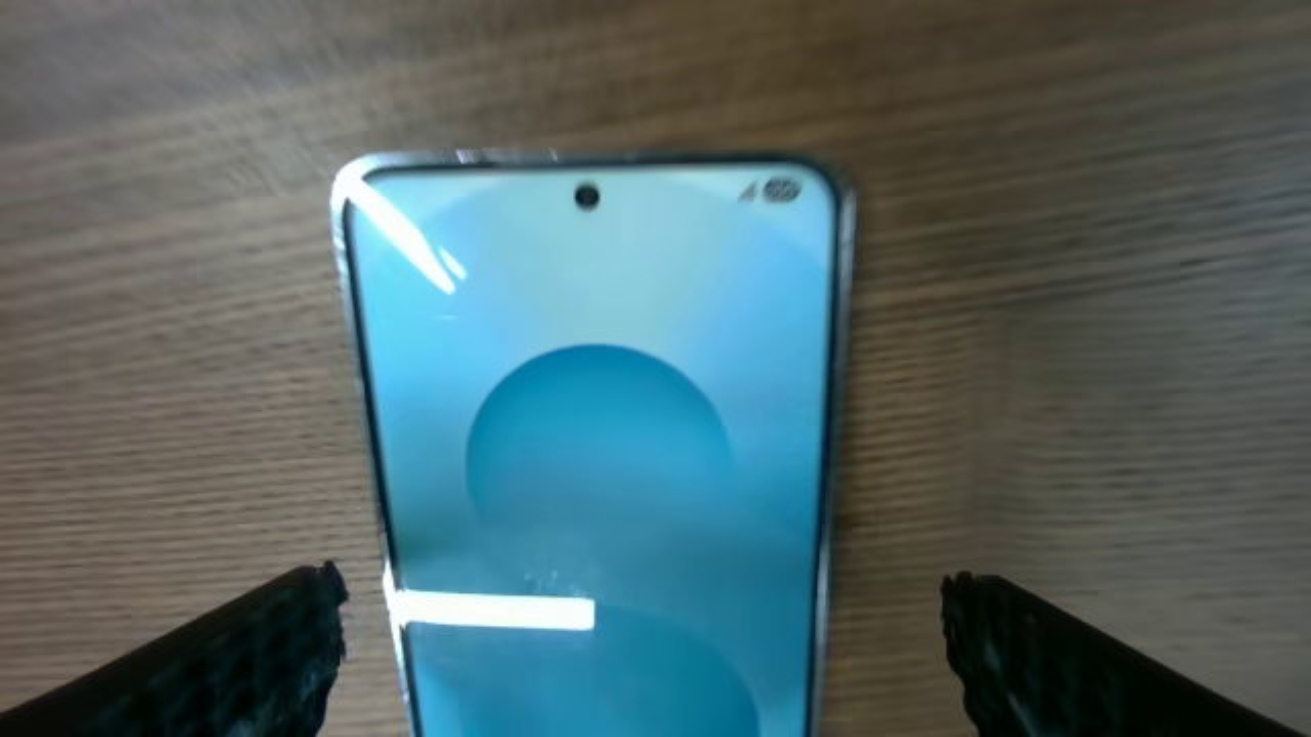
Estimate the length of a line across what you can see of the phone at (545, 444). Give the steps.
True size: about 7.3 cm
Edges: (371, 444), (834, 444)
Apparent size = 834 - 371 = 463 px
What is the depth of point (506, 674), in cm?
11.3
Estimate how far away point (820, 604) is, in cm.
11.4
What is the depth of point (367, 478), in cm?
11.1
